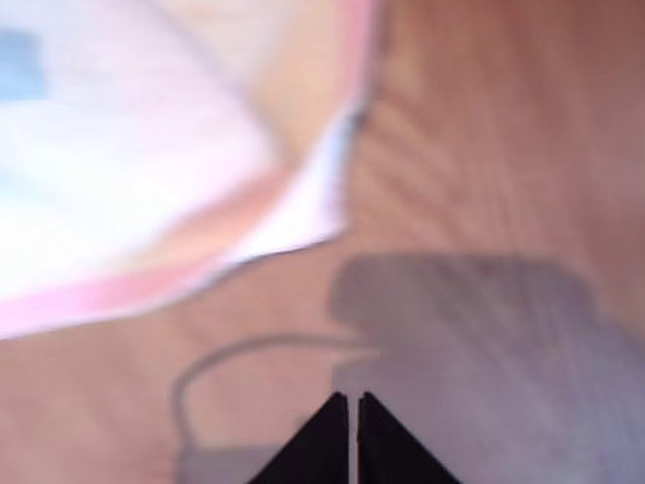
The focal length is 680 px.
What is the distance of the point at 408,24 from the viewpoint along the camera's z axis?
0.820 ft

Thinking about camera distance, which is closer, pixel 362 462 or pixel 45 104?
pixel 362 462

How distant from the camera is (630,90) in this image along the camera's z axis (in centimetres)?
26.5

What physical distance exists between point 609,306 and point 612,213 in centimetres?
3.7

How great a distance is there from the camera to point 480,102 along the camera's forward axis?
0.838 ft

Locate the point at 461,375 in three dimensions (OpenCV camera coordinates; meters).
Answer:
(0.053, 0.051, 0.258)

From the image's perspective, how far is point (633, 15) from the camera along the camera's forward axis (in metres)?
0.26

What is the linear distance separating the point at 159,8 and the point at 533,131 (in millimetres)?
142

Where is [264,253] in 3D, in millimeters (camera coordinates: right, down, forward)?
(-21, 4, 244)

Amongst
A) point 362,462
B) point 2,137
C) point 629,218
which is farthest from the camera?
point 629,218

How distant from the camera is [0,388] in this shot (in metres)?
0.23

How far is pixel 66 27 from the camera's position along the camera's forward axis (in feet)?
0.76

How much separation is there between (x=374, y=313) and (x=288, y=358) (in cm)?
3.6

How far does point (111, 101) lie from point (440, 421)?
0.17 metres

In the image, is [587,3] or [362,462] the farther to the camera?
[587,3]

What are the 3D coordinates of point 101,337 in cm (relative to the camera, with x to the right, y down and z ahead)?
(-7.6, 3.3, 23.6)

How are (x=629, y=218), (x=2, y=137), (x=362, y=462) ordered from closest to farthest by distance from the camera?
(x=362, y=462), (x=2, y=137), (x=629, y=218)

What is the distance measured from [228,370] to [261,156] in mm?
78

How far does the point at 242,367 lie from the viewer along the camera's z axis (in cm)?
24.4

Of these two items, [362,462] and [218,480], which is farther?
[218,480]

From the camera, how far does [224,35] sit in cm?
23.9

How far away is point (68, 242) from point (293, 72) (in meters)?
0.10

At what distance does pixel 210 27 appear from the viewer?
23.9 centimetres
